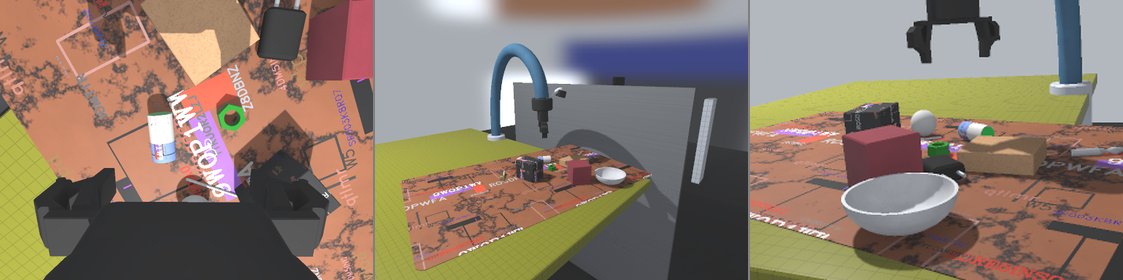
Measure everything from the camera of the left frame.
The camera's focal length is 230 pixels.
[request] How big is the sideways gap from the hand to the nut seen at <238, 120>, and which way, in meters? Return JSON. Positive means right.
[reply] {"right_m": 0.059}
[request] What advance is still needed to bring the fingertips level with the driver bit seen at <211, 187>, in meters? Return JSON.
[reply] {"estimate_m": 0.112}
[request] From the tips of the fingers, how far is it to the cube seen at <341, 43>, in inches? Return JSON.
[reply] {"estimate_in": 6.6}
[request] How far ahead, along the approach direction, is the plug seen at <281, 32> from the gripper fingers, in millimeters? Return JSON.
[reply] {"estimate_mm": 98}
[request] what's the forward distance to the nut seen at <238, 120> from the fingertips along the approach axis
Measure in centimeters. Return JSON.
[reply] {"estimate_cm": 10.7}
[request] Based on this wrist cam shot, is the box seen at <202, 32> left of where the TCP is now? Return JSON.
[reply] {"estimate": false}
